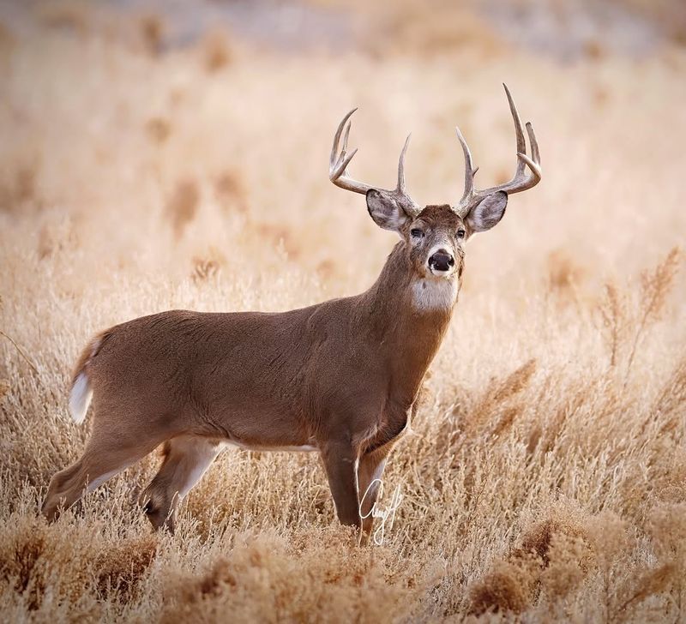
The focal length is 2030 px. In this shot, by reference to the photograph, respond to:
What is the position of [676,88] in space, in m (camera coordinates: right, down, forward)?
(7.69, -5.14, 46.75)

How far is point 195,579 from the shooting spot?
8.36 metres

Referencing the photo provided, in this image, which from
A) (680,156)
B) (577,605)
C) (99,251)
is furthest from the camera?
(680,156)

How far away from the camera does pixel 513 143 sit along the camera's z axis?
1455 inches

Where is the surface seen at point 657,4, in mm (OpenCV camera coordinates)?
(10712, -10478, 69187)

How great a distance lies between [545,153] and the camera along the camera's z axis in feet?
119

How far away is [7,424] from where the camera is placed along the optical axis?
41.6 feet

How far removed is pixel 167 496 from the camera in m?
11.6

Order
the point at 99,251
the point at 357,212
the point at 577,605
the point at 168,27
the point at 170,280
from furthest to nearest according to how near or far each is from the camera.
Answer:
the point at 168,27
the point at 357,212
the point at 99,251
the point at 170,280
the point at 577,605

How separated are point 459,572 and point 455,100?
3244 cm

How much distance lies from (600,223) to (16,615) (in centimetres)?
2101

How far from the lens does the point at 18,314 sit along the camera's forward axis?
14437 mm

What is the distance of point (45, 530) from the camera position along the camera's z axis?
934 cm

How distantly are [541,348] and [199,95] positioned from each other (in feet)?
85.0

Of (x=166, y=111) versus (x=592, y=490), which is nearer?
(x=592, y=490)

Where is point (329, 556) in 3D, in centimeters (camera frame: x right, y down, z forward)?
(-6, 110, 912)

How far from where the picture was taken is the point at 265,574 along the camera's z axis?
26.5 ft

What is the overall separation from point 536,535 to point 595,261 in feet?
47.9

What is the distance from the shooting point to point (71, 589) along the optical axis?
29.9 feet

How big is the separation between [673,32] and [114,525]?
55.9 meters

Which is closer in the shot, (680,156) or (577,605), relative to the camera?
(577,605)

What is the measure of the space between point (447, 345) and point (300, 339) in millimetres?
4135

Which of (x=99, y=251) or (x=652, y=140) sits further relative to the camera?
(x=652, y=140)
